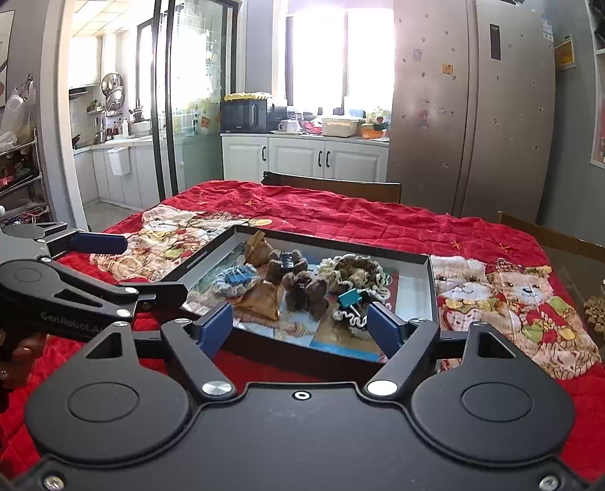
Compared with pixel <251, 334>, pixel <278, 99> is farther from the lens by 181 cm.
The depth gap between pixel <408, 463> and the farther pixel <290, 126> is 198 cm.
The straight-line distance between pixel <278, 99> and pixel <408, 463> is 234 cm.
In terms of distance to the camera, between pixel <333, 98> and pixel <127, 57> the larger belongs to pixel <127, 57>.
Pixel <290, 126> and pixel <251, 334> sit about 200 cm from each other.
